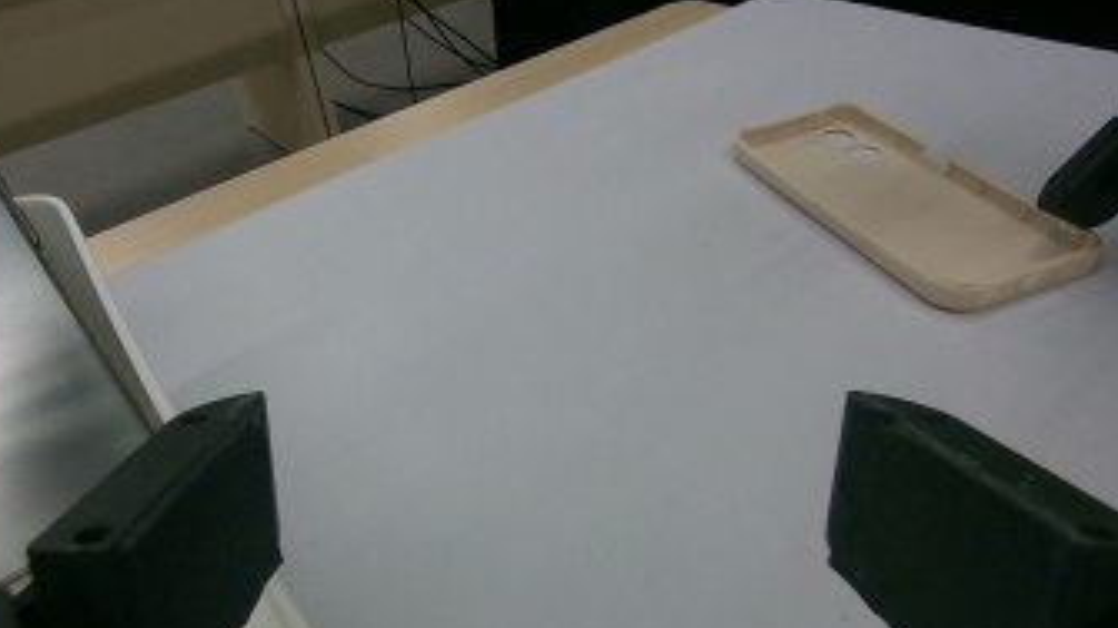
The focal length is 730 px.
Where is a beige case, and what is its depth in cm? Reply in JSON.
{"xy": [962, 238], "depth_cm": 32.9}
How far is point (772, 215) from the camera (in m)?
0.360
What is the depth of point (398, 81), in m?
2.228
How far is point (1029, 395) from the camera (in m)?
0.260
